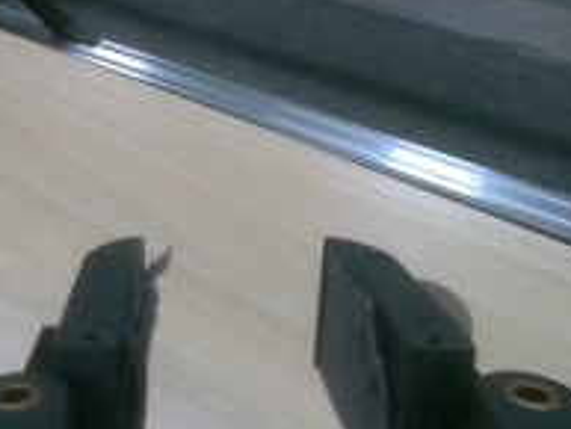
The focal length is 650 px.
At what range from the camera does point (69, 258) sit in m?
0.360

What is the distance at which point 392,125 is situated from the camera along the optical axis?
1340 mm

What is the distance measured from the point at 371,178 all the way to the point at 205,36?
117.5 cm

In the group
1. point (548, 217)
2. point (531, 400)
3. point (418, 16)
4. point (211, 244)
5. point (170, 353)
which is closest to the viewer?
point (531, 400)

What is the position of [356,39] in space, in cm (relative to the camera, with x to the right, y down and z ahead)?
(14.8, -38.5, 149.3)

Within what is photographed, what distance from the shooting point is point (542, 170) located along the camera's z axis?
4.212 ft

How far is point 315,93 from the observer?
54.69 inches

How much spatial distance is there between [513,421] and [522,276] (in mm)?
321

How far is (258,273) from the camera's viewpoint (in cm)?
36.2

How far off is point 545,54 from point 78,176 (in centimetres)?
130.4

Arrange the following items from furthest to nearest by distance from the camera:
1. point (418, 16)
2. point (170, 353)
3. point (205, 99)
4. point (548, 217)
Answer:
1. point (418, 16)
2. point (205, 99)
3. point (548, 217)
4. point (170, 353)

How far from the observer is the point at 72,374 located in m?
0.070

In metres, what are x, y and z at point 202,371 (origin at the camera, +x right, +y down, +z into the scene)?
(-0.043, 0.080, 0.323)

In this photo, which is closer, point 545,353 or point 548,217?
point 545,353

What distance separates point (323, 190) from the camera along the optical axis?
1.323 feet

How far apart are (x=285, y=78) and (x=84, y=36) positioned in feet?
1.591

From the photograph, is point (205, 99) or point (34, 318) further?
point (205, 99)

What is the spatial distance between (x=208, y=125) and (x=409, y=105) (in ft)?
3.277

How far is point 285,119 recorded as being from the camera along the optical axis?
130.1 centimetres

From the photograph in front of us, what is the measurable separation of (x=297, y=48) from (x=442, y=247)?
1.160 meters

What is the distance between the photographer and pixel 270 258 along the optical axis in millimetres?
368

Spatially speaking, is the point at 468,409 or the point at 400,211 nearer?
the point at 468,409

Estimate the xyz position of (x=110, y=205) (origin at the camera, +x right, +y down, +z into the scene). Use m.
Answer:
(-0.108, -0.006, 0.387)
